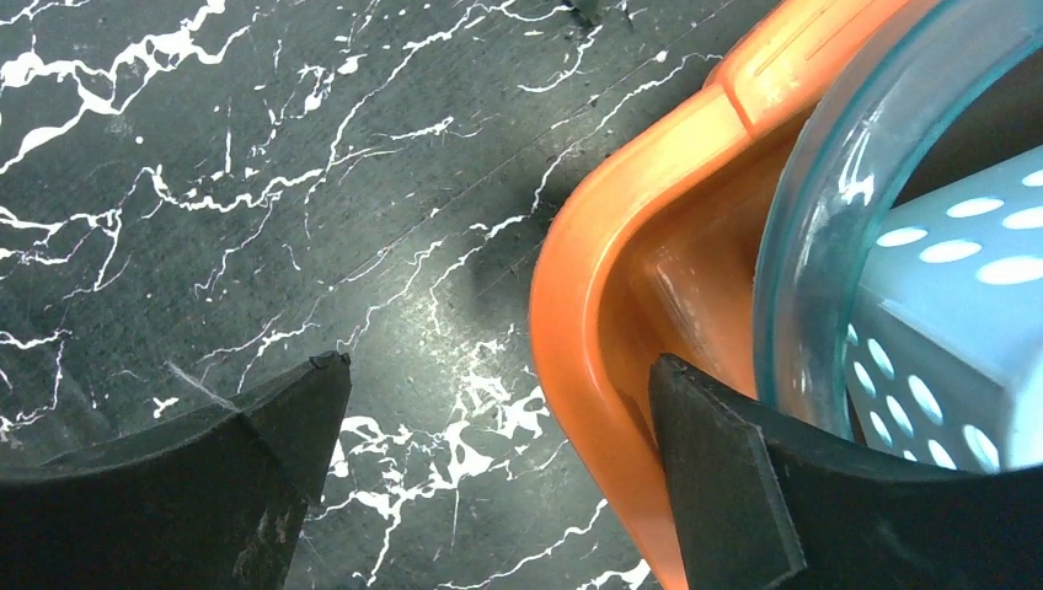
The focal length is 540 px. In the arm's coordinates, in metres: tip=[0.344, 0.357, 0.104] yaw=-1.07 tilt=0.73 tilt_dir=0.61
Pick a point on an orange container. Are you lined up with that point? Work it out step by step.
Orange container: pixel (642, 282)
Where the gripper would land if lowered straight down: (522, 309)
Offset right in the picture ≈ 0.046 m
Offset up in the picture ≈ 0.017 m
Picture right, in the arm's axes = (cos(yaw), sin(yaw)) = (cos(-1.07), sin(-1.07)) = (0.480, -0.877)
Picture up, in the arm's axes = (-sin(yaw), cos(yaw)) = (0.877, 0.480)
Move = offset right × picture right + offset up × picture up = 0.046 × (0.480, -0.877) + 0.017 × (0.877, 0.480) = (0.037, -0.032) m
Target = tip + move = (0.344, 0.357) + (0.037, -0.032) = (0.381, 0.325) m
Length of the move = √(0.037² + (-0.032)²) = 0.049 m
Lined up (within 0.02 m)? 0.049 ≥ 0.02, so no
